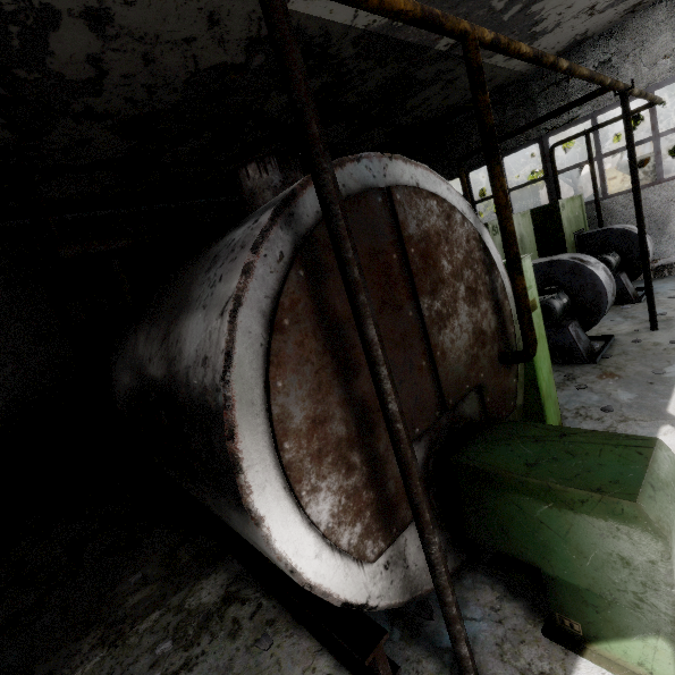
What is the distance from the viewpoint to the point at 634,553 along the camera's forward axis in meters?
2.01

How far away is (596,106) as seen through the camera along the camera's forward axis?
34.4ft

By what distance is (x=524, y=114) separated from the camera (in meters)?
11.8

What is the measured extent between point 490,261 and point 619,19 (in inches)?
432

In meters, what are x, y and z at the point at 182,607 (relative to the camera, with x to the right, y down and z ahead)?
(-1.71, 2.97, 3.95)

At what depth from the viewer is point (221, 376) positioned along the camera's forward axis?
197 centimetres

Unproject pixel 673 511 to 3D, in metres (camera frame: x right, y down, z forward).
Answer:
(1.90, 0.98, 2.02)

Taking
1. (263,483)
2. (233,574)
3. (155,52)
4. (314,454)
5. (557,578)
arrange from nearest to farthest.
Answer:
(263,483) < (314,454) < (557,578) < (233,574) < (155,52)

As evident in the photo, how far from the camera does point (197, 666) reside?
10.6 ft

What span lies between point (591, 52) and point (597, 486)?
13177 mm

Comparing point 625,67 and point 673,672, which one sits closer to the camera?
point 673,672

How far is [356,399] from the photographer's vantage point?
2.50 meters

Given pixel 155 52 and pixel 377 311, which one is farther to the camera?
pixel 155 52

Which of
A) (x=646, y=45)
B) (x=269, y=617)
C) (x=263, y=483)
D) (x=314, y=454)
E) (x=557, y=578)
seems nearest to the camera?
(x=263, y=483)

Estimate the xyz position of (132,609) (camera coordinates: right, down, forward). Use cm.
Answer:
(-237, 314, 414)

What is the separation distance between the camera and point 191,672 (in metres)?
3.19

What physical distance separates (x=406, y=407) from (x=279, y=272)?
1.43m

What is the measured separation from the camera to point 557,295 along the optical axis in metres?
6.78

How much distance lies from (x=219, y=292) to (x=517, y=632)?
130 inches

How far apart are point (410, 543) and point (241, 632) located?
200 cm

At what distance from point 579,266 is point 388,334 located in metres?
5.89

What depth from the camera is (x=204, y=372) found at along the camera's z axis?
2.16 meters

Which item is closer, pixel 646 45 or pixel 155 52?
pixel 155 52
